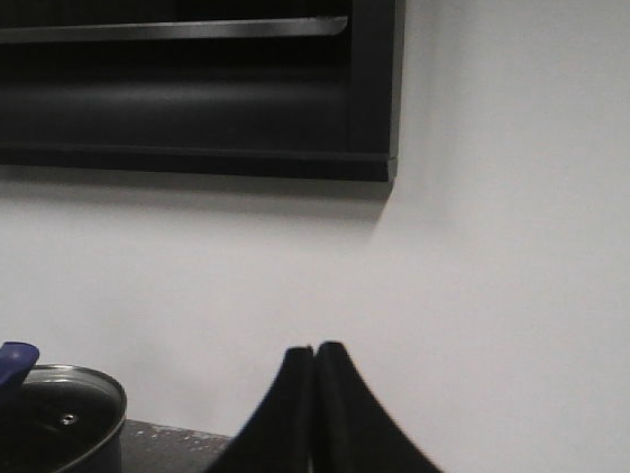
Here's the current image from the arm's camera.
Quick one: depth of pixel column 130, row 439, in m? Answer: 0.620 metres
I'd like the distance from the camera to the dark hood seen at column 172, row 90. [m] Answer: 0.563 metres
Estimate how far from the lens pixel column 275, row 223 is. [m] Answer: 0.583 metres
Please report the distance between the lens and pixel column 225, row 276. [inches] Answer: 23.9 inches
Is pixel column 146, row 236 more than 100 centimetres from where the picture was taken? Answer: no
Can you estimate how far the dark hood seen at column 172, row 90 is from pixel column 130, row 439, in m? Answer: 0.384 metres
